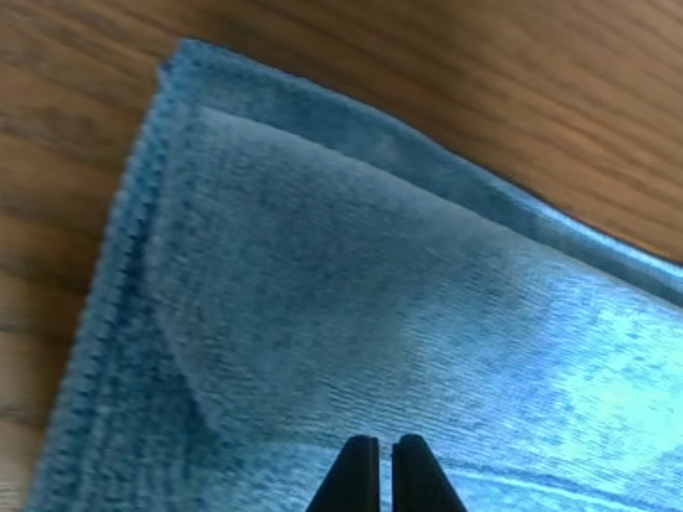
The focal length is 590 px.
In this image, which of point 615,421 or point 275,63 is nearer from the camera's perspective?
point 275,63

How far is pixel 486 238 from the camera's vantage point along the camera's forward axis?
13.6cm

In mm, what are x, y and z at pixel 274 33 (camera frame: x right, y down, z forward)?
(-13, -45, 119)

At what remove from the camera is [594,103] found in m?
0.16

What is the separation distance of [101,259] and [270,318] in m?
0.03

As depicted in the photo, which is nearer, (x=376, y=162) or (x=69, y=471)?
(x=69, y=471)

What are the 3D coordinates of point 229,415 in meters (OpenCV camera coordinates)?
(-0.022, 0.031, 0.115)

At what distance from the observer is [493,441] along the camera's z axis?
0.468 feet

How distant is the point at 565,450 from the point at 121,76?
0.452 ft

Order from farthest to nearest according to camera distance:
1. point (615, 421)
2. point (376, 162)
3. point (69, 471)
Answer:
point (615, 421) > point (376, 162) > point (69, 471)

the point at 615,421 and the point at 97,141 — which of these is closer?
the point at 97,141

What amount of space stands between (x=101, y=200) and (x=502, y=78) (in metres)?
0.10

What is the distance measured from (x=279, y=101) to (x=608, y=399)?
0.12 meters

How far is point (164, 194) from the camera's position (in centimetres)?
10.9

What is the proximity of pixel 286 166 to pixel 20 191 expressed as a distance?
47 millimetres

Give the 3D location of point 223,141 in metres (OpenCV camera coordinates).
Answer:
(-0.022, -0.022, 0.112)

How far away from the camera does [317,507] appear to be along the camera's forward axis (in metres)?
0.07

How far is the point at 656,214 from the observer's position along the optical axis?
0.17 meters

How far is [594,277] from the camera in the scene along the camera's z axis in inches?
5.84

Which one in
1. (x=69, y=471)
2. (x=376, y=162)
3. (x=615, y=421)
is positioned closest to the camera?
(x=69, y=471)

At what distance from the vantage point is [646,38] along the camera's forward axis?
16.4 cm

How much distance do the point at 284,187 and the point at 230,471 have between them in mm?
57

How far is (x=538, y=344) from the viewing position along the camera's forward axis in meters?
0.14
